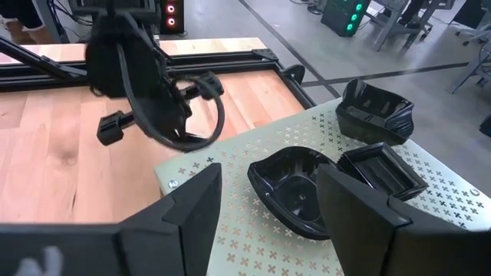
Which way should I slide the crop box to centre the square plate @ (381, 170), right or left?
right
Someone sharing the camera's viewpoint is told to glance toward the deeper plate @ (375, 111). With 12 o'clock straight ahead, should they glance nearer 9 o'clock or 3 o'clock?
3 o'clock
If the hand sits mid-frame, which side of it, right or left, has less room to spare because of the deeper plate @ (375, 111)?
right
